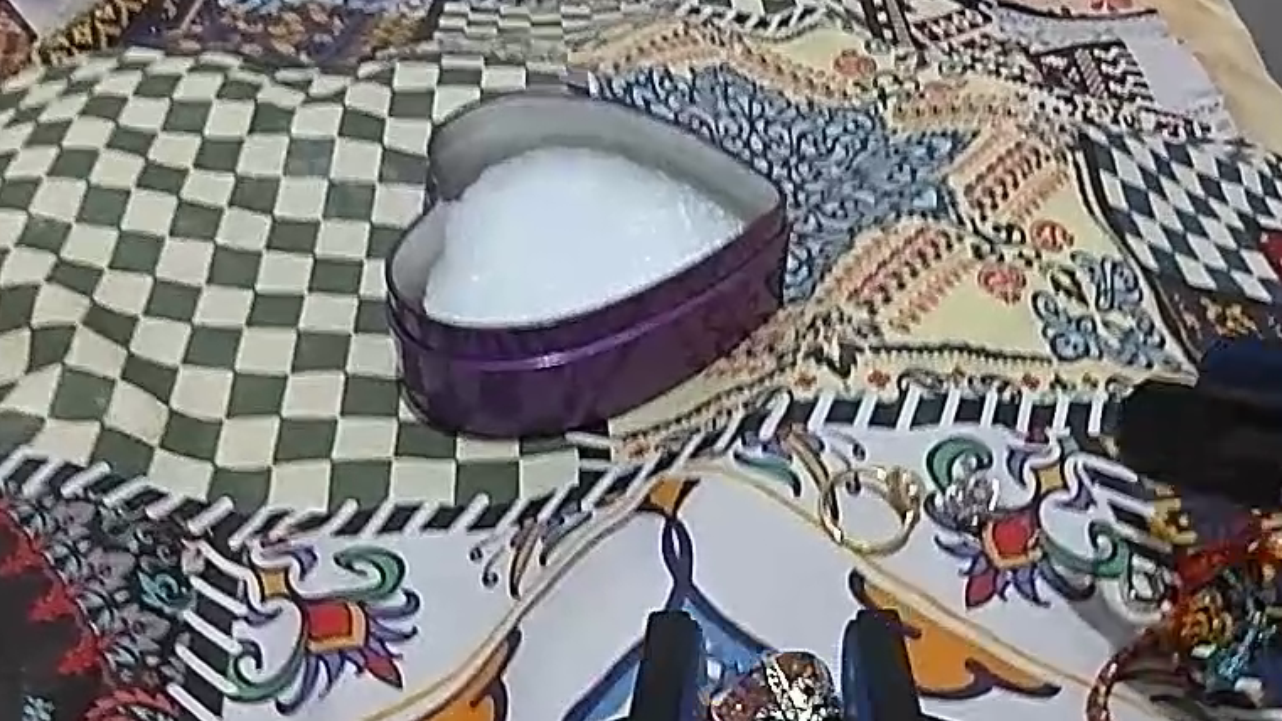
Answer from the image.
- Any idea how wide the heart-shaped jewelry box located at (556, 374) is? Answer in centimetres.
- Approx. 9.8 centimetres.
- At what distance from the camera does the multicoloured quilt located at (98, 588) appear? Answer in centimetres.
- Approx. 17.1 centimetres.
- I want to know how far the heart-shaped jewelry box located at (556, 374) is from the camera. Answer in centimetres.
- Approx. 23.1 centimetres.
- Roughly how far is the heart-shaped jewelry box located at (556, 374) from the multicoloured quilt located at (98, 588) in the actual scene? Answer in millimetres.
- Approx. 112 millimetres.
